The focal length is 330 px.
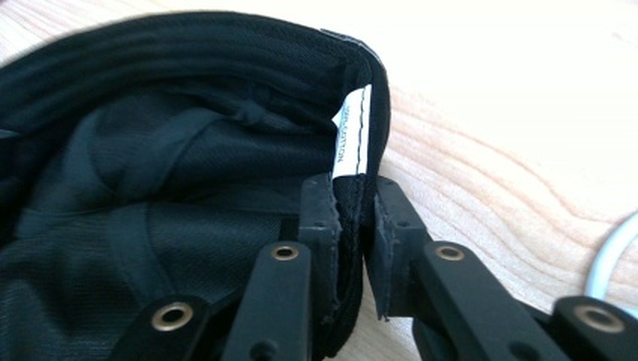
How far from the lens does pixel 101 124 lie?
16.9 cm

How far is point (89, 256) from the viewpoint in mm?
115

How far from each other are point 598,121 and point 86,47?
0.806 feet

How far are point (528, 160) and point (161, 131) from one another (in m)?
0.175

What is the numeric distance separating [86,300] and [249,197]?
74mm

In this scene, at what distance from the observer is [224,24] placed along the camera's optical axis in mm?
154

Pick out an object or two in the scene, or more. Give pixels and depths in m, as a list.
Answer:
- white sewn-in label [349,134]: 0.102 m

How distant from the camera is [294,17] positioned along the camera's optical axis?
223 mm

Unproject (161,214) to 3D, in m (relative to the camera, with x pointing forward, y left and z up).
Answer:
(0.130, 0.062, -0.014)

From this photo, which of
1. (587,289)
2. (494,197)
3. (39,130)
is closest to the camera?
(587,289)

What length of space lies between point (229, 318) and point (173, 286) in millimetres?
61

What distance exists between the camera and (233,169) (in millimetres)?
158

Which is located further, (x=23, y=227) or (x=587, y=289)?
(x=23, y=227)

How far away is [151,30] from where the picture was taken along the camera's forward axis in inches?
6.35

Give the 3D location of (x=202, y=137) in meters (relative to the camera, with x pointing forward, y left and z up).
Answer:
(0.158, 0.056, 0.021)

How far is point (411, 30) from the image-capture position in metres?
0.198

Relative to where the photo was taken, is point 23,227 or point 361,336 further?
point 23,227

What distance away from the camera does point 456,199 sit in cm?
14.2
